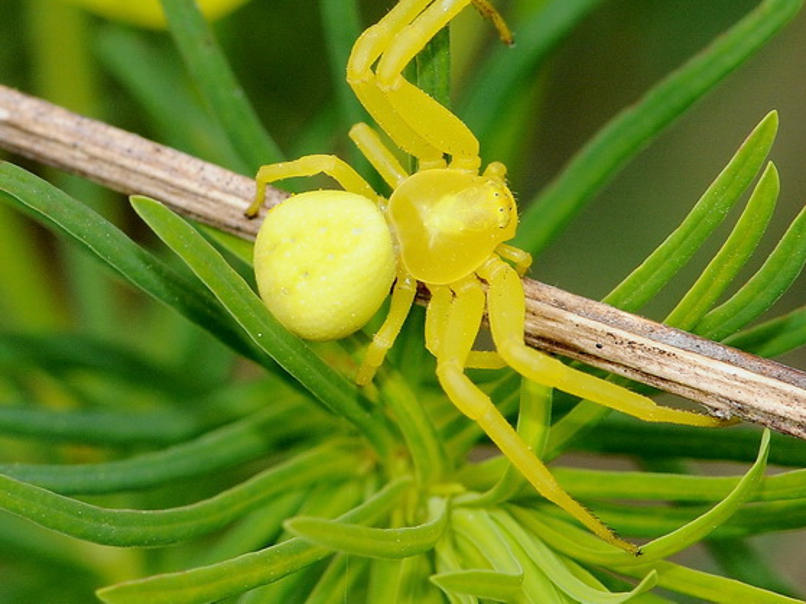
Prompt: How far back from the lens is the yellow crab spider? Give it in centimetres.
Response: About 5.3 centimeters.

